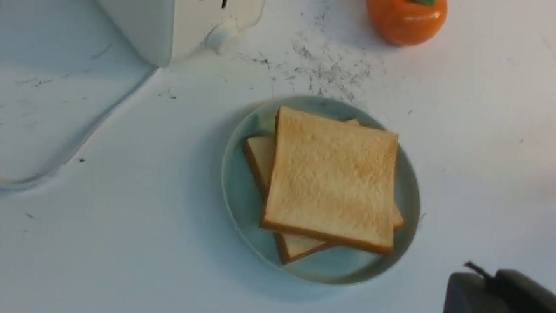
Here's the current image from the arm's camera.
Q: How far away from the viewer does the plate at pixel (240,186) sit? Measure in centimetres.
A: 50.6
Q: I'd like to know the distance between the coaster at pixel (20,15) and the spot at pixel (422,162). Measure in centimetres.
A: no coaster in view
